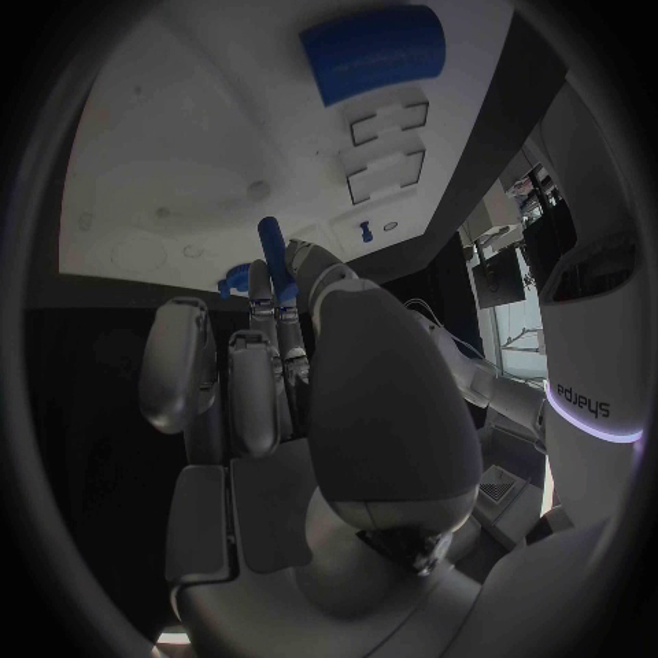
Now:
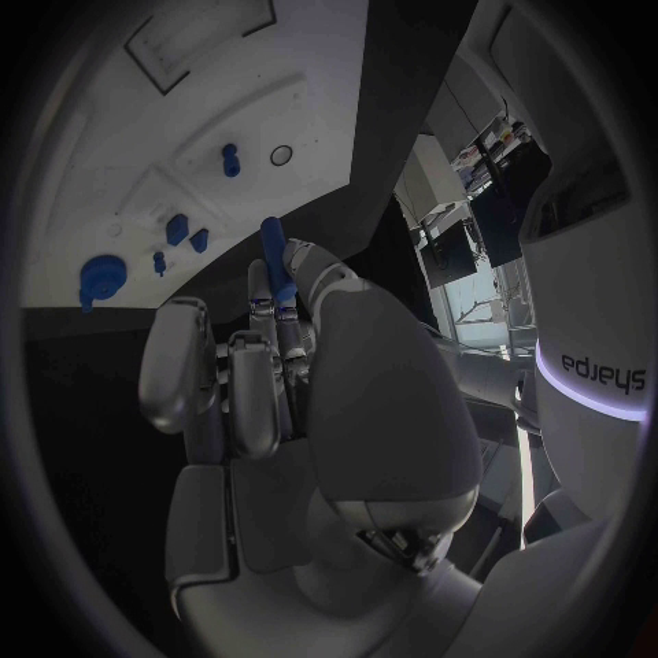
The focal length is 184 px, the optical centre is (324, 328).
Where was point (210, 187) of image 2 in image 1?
[344, 236]
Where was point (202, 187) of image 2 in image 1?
[339, 235]
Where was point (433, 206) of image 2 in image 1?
[488, 228]
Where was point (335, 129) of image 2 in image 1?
[424, 208]
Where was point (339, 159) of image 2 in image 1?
[421, 221]
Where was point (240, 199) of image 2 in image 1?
[356, 242]
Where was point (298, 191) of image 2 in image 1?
[390, 238]
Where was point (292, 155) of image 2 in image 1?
[396, 222]
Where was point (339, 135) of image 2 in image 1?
[425, 210]
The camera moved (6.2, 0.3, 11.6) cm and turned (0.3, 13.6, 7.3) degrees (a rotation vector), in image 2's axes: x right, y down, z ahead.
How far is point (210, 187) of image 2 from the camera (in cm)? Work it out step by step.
Match in image 1: (344, 236)
Lens distortion: too large to triangulate
Depth: about 13.4 cm
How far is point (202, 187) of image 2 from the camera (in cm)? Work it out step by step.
Match in image 1: (339, 235)
Lens distortion: too large to triangulate
Depth: about 12.8 cm
